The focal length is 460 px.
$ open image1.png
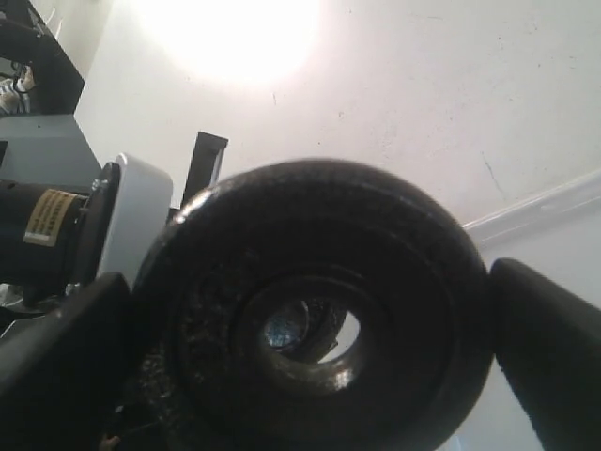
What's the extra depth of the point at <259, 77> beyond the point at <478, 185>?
About 21.9 cm

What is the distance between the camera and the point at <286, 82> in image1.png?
About 54.3 cm

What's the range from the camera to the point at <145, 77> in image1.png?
About 82.0 cm

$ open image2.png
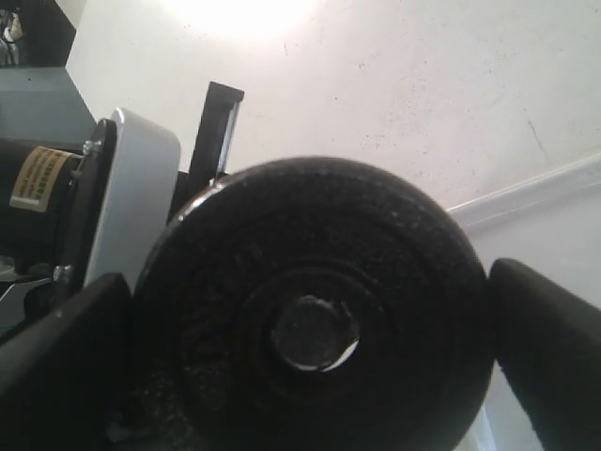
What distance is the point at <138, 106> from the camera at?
About 72.6 cm

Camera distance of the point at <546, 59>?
About 33.3 cm

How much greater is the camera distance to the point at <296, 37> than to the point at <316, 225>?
About 40.0 cm

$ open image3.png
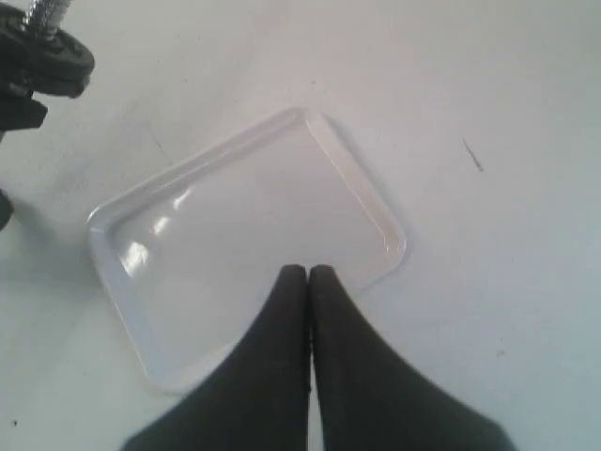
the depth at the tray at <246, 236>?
About 47.0 cm

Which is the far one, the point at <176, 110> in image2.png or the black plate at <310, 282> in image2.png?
The point at <176, 110> in image2.png

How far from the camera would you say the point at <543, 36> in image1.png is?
About 35.8 cm

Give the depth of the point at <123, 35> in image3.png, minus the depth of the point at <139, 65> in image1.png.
-27.8 cm

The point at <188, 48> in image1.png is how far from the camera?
About 73.2 cm

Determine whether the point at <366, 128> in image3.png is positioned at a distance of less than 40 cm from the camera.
No

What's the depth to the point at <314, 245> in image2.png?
About 10.2 cm

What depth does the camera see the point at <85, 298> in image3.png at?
About 45.2 cm

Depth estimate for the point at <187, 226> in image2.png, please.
About 10.1 cm

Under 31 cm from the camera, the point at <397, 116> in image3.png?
No

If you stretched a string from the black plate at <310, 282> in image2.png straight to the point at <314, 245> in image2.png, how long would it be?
About 0.8 cm

